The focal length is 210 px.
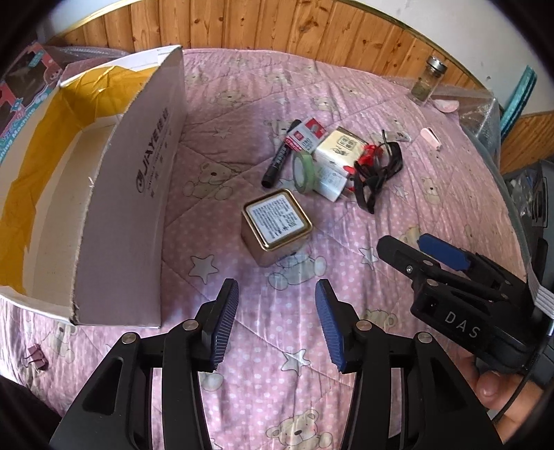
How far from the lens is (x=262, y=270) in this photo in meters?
0.20

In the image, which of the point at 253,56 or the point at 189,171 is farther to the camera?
the point at 253,56

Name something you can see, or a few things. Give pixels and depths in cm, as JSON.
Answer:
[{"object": "square tin", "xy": [275, 226], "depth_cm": 16.9}, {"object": "bed", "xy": [432, 215], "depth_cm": 27.2}, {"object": "cardboard box", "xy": [121, 194], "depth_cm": 10.9}]

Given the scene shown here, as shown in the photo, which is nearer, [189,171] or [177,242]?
[177,242]

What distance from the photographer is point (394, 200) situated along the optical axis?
26.6cm

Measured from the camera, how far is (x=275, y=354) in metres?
0.17

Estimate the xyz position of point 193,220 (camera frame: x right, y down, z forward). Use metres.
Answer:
(-0.085, -0.009, 0.210)

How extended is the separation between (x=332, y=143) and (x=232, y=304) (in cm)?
23.9

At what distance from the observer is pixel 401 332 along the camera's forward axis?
0.621 ft

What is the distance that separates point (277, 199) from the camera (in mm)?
179

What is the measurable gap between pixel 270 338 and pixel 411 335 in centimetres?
16.5

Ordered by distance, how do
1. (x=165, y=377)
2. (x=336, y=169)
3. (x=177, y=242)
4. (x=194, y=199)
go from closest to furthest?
1. (x=165, y=377)
2. (x=177, y=242)
3. (x=194, y=199)
4. (x=336, y=169)

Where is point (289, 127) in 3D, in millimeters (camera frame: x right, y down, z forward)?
(21, -151, 292)

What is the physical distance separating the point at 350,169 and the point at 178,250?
0.705ft

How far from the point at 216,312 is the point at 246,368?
0.11 metres

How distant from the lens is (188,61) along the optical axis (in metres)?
0.37

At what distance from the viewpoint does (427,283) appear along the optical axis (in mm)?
84

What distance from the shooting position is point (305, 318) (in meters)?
0.18
